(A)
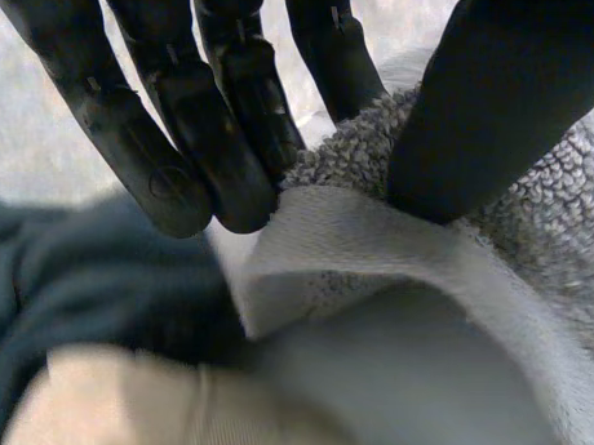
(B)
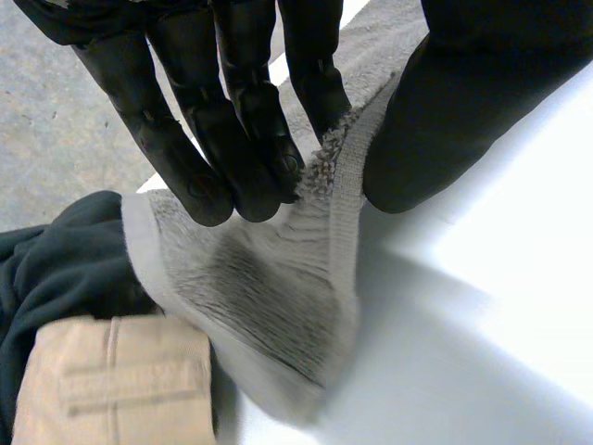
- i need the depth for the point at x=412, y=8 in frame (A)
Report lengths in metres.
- 0.614 meters
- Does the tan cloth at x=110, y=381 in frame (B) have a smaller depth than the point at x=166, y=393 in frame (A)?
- No
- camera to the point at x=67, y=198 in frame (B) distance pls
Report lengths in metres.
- 0.546 meters
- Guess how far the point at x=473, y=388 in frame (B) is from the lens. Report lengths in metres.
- 0.117 meters
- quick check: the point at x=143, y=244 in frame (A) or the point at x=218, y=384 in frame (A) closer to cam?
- The point at x=218, y=384 in frame (A)
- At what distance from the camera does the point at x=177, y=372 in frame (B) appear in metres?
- 0.136 meters
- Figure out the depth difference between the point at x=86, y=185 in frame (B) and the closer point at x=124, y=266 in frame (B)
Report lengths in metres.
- 0.351 meters
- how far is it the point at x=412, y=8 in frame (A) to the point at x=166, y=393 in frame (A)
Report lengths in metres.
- 0.612 meters
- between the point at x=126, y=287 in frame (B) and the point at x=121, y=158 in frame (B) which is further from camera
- The point at x=121, y=158 in frame (B)
